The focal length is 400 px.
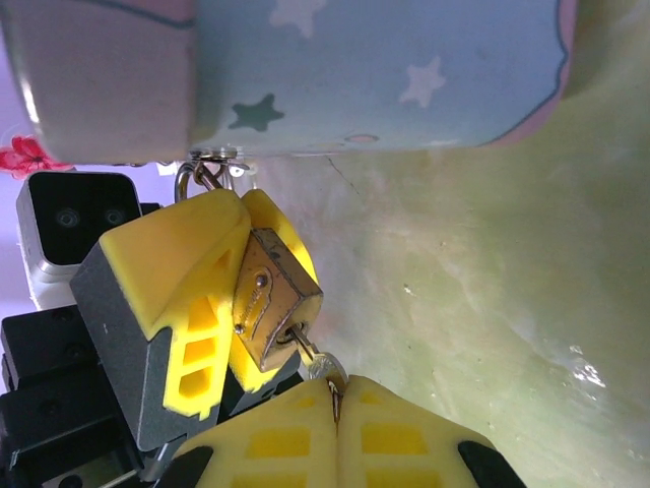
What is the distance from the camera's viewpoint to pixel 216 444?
64 millimetres

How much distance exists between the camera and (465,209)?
104 millimetres

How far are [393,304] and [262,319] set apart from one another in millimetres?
62

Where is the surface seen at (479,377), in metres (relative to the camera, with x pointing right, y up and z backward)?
(0.043, -0.037, -0.111)

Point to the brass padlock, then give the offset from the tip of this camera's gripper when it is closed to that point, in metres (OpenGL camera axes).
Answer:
(272, 300), offset (-0.015, 0.023, -0.004)

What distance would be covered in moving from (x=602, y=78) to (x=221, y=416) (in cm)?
14.1

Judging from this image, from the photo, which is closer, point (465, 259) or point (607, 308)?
point (607, 308)

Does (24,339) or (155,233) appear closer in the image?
(155,233)

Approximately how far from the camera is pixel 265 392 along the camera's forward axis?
14.1cm

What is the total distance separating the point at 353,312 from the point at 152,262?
0.330ft

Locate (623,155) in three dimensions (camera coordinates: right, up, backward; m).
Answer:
(0.051, 0.016, -0.068)

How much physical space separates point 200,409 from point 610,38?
0.127m

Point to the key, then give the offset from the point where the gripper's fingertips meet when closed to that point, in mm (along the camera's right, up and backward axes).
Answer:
(323,366), offset (-3, 8, 1)

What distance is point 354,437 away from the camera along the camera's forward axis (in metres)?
0.066

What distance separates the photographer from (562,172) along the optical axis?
7.8 centimetres

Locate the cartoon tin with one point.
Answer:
(376, 71)

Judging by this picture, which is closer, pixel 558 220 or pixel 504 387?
pixel 558 220

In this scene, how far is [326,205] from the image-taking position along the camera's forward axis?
18.4 centimetres

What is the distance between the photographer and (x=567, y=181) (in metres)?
0.078

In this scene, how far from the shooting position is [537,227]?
0.086 metres
